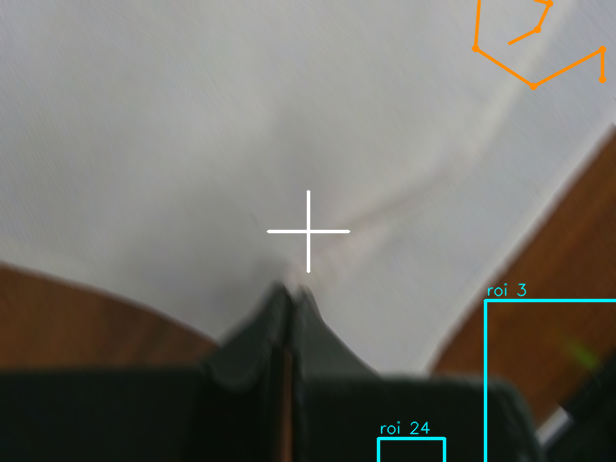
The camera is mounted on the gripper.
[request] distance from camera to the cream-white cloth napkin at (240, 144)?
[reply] 14.5 cm.
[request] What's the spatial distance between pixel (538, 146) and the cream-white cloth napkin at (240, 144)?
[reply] 13.1 cm.
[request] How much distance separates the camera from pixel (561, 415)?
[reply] 23.2 cm.
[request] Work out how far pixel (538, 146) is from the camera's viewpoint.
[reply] 16.7 cm.
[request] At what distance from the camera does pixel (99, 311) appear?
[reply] 15.9 cm.
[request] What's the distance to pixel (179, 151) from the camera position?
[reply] 14.2 cm.
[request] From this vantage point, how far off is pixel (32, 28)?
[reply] 12.2 cm.
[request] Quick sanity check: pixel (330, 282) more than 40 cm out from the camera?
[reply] No.
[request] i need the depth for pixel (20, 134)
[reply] 13.2 cm.
